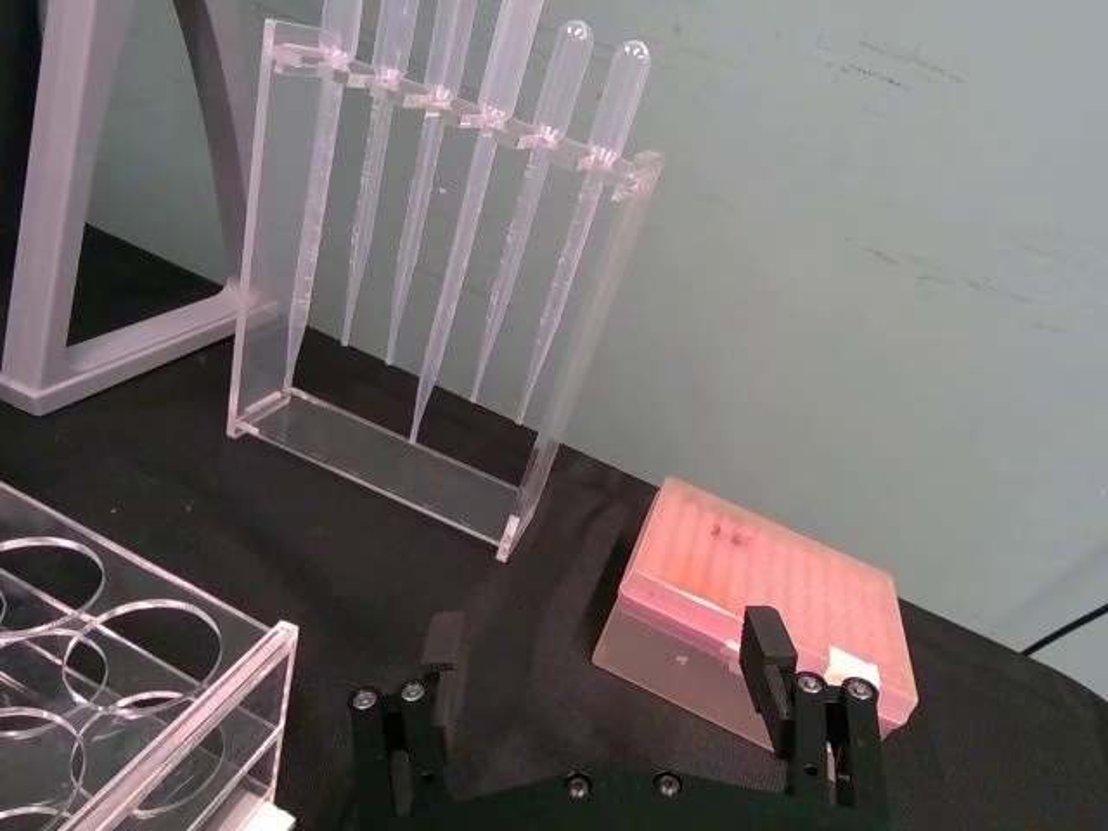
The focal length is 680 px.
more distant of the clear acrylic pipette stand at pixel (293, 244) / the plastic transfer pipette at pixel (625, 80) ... clear acrylic pipette stand
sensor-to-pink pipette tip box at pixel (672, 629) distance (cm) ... 27.4
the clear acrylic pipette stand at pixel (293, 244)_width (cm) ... 15.8
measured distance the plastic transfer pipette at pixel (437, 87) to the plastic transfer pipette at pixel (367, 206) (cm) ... 6.0
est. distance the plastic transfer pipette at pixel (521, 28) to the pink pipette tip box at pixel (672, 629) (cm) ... 23.6
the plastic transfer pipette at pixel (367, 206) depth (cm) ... 29.3
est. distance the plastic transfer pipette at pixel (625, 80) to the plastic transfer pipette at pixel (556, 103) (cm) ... 2.9
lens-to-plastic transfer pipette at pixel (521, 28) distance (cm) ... 24.5
